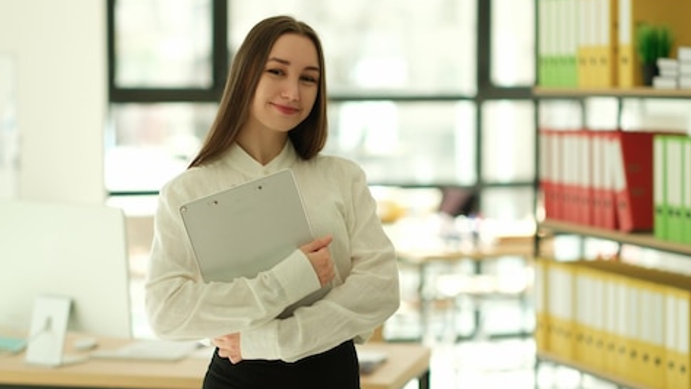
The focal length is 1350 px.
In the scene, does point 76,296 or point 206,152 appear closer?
point 206,152

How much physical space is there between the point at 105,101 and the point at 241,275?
5325mm

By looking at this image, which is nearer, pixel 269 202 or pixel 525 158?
pixel 269 202

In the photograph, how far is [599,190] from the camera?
16.4 ft

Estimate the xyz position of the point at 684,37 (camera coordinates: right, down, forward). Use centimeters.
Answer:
(121, -56, 482)

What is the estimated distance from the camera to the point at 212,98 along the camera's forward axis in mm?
8052

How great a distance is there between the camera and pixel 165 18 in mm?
8017

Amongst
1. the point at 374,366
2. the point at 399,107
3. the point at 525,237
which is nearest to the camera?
the point at 374,366

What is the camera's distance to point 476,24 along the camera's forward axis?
8.42 m

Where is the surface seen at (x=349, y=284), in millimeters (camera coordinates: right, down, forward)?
(9, 180, 2691)

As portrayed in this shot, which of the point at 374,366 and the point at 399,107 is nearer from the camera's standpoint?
the point at 374,366

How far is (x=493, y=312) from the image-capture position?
8440 millimetres

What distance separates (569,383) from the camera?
7099 millimetres

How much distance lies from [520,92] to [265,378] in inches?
239

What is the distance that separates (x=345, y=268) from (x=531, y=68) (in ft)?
19.6

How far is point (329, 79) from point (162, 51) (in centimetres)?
103

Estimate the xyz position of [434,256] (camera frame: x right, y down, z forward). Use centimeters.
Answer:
(44, 31, 666)

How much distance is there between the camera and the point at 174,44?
8.04 m

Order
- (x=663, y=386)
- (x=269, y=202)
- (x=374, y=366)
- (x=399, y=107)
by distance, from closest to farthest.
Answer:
(x=269, y=202)
(x=374, y=366)
(x=663, y=386)
(x=399, y=107)

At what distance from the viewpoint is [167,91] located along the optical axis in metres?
8.00

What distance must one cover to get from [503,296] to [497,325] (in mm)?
812

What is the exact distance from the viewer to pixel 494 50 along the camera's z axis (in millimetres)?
8469

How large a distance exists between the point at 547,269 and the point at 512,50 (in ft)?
11.0
